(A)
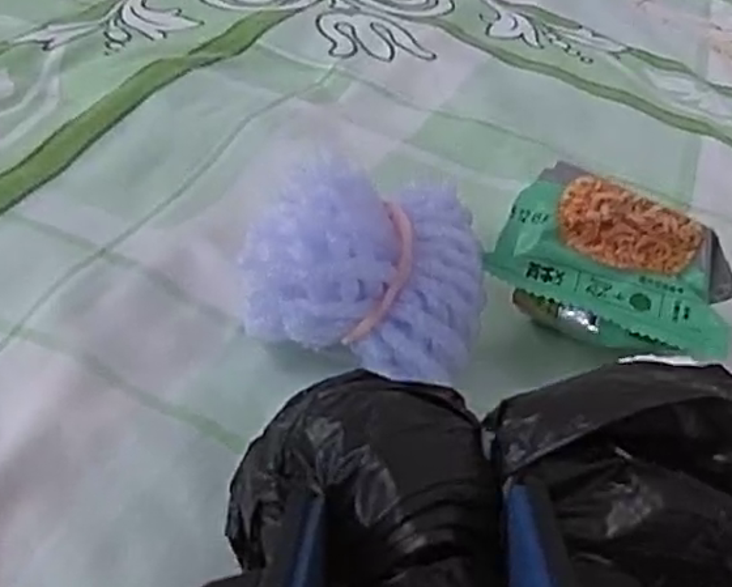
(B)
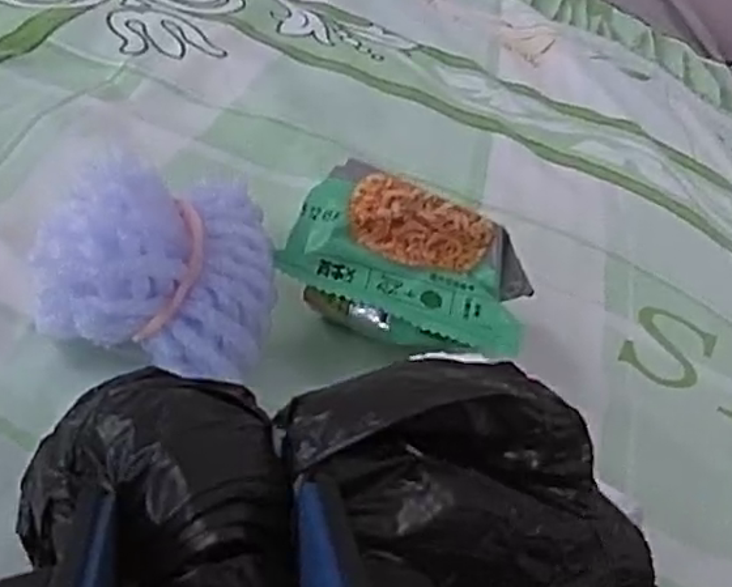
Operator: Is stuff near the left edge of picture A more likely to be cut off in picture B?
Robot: yes
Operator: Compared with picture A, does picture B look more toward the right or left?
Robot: right
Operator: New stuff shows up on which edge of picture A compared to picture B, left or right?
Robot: left
